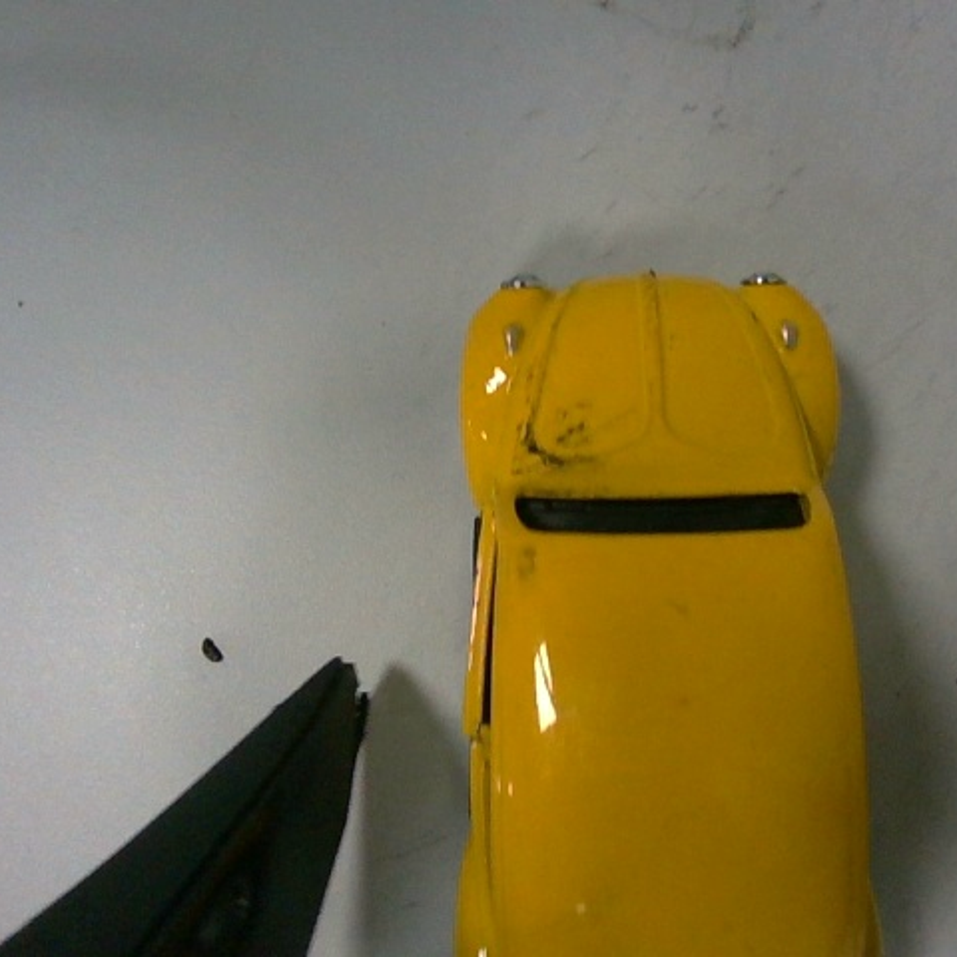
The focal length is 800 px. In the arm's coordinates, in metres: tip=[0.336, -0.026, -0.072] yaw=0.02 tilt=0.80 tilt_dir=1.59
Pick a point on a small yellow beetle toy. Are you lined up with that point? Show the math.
Small yellow beetle toy: pixel (664, 698)
Going straight down, the gripper lands at: (627, 666)
Error right in the picture ≈ 0.002 m
Error up in the picture ≈ -0.004 m
Picture right, in the arm's axes = (cos(yaw), sin(yaw)) = (cos(0.02), sin(0.02)) = (1.000, 0.020)
Picture up, in the arm's axes = (-sin(yaw), cos(yaw)) = (-0.020, 1.000)
Move = error right × picture right + error up × picture up = 0.002 × (1.000, 0.020) + (-0.004) × (-0.020, 1.000) = (0.002, -0.004) m
New position = tip + move = (0.336, -0.026) + (0.002, -0.004) = (0.338, -0.030) m
Length of the move = √(0.002² + (-0.004)²) = 0.004 m
Lined up (within 0.02 m)? 0.004 < 0.02, so yes
